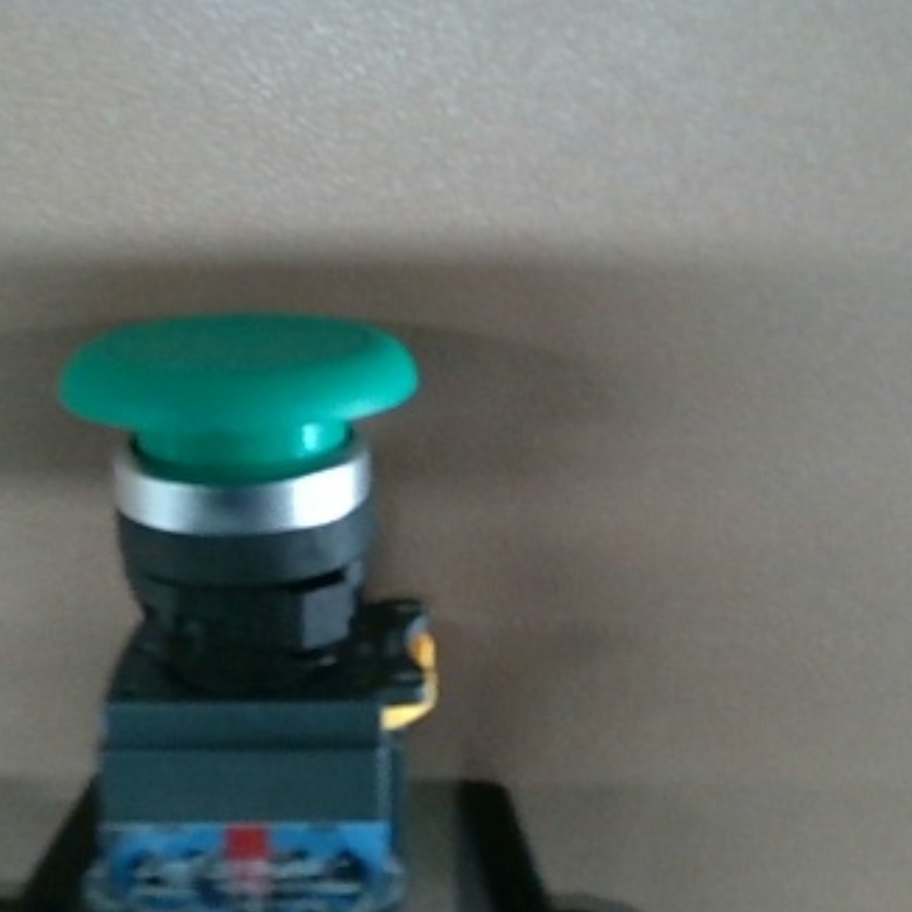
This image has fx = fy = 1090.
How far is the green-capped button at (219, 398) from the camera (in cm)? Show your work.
True span ≈ 3.7 cm
Edges: (62, 398), (407, 398)
Apparent span = 407 − 62 = 345 px
Distance = focal length × true span / apparent span = 1090 × 3.7 / 345 = 11.7 cm
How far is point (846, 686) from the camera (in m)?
0.147
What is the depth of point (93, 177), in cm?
13.3
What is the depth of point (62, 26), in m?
0.129
